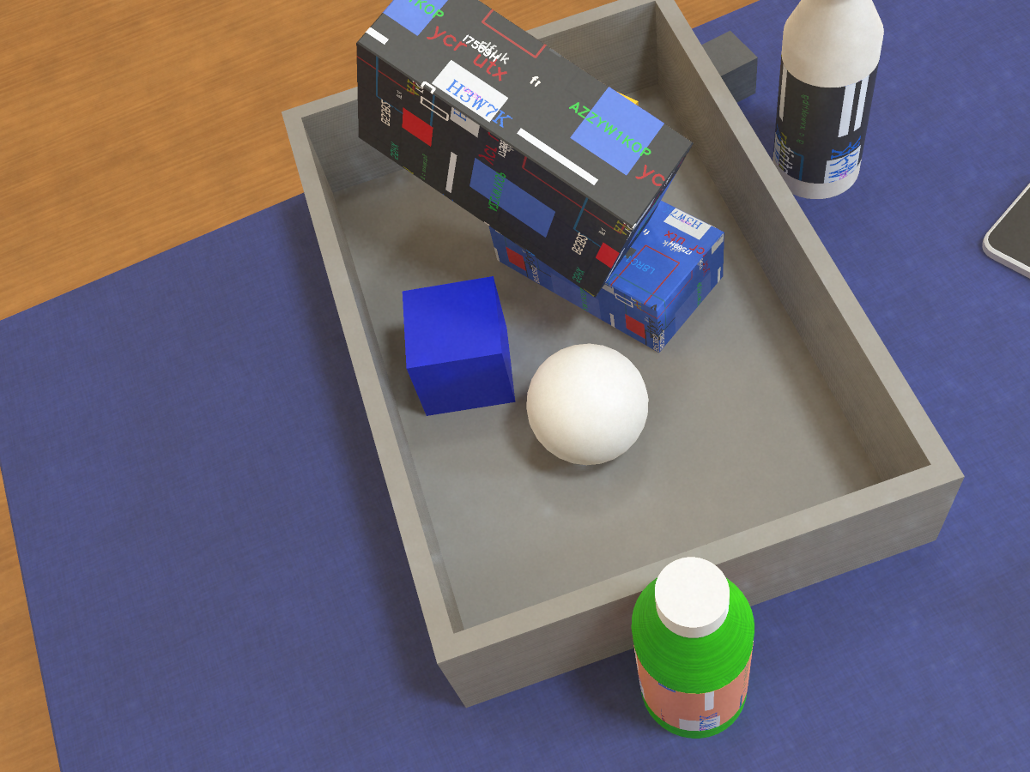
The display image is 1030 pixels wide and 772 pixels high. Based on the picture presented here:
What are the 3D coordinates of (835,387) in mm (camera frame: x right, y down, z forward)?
(179, 1, 628)

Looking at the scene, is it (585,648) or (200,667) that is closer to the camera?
(585,648)

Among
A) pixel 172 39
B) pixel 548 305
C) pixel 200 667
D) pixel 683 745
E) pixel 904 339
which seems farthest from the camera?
pixel 172 39

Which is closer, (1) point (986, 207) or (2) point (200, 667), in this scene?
(2) point (200, 667)

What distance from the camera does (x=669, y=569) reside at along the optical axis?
46.1cm

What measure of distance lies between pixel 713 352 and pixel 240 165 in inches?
48.63

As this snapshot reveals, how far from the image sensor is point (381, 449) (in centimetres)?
57.6

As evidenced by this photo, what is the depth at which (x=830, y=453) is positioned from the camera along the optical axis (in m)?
0.619

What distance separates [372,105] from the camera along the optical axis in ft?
1.998

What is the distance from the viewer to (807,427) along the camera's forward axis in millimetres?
629

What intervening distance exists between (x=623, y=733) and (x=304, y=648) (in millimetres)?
177

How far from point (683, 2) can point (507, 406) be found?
4.277 ft

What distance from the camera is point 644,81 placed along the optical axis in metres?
0.775

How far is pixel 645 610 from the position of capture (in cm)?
48.3

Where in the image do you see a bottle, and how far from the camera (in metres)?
(693, 648), 0.465 metres

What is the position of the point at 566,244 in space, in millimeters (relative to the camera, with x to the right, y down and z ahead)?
(28, -77, 609)

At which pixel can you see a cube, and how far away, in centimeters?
(457, 346), 62.5 centimeters

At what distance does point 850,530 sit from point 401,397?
275mm

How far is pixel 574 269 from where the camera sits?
630 millimetres
